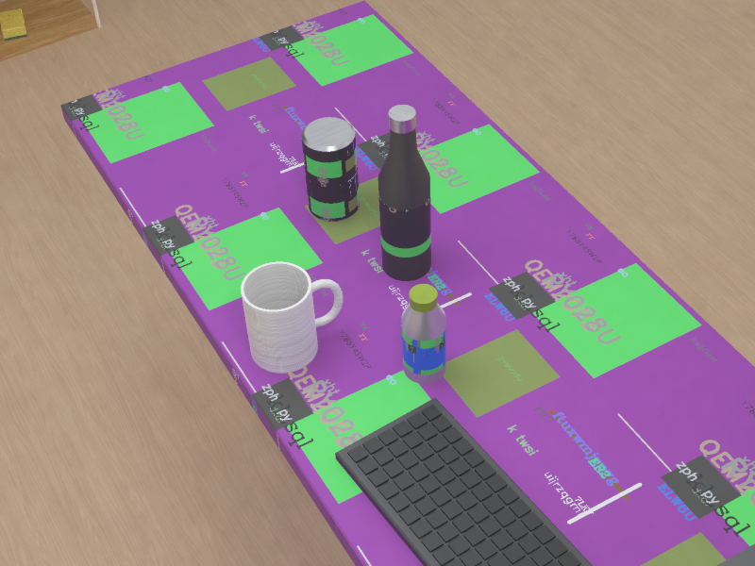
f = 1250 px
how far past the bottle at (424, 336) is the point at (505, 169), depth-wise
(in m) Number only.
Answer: 0.31
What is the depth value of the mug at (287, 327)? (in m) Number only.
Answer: 1.37
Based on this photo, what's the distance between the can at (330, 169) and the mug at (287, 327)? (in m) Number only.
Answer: 0.25
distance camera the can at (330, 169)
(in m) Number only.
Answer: 1.53
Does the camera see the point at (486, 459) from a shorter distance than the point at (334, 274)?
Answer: yes
